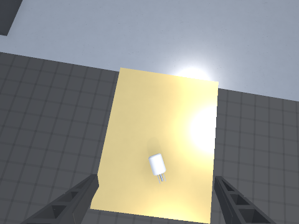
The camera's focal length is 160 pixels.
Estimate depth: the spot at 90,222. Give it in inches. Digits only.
13
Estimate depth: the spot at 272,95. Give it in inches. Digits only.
43
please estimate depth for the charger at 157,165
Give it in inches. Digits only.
13
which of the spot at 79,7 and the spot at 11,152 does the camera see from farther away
spot at 79,7
